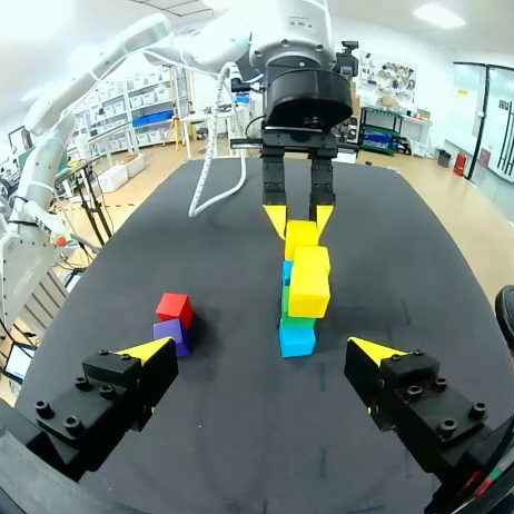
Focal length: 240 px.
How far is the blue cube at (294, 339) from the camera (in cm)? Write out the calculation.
Real size ≈ 3.2 cm
Opposite edges: (280, 339), (315, 339)
Size in pixels = 315 - 280 = 35 px
Depth = focal length · real size / size in pixels = 240 · 3.2 / 35 = 21.9 cm
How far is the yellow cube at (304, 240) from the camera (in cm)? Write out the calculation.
Real size ≈ 3.3 cm
Opposite edges: (285, 240), (317, 240)
Size in pixels = 317 - 285 = 32 px
Depth = focal length · real size / size in pixels = 240 · 3.3 / 32 = 24.8 cm
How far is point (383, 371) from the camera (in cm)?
6.9
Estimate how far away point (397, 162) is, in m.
3.078
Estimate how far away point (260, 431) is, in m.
0.168
